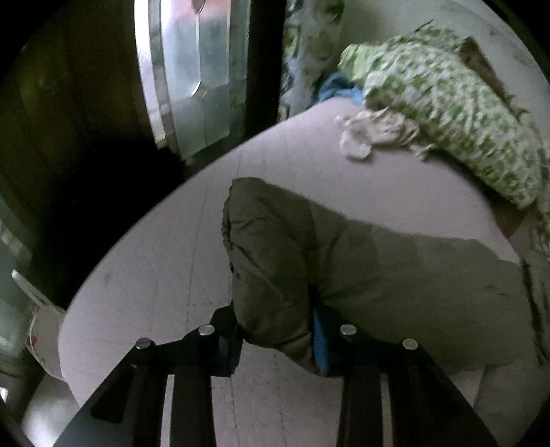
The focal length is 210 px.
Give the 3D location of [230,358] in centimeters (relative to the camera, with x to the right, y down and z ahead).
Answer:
(-1.7, 4.7, 7.1)

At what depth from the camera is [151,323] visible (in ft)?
0.513

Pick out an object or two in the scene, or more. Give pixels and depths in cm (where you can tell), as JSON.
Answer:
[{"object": "window", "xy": [192, 68]}, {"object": "crumpled white cloth", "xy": [375, 130], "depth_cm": 34.5}]

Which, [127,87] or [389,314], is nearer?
[389,314]

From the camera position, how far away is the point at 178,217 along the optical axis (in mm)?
226

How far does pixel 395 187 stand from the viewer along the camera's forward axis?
283 mm

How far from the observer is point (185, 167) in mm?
654

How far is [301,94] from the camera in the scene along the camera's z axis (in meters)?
0.590

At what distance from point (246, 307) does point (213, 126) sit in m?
0.713

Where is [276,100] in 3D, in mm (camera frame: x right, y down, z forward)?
(8, -519, 693)

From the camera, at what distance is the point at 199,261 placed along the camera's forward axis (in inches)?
7.66

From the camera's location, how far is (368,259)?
172 mm

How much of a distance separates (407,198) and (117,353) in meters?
0.412

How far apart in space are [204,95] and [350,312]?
2.218 ft

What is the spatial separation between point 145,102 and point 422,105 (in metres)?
0.641

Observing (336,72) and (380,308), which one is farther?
(336,72)

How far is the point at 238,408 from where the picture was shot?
0.122 metres

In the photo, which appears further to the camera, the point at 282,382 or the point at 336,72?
the point at 336,72
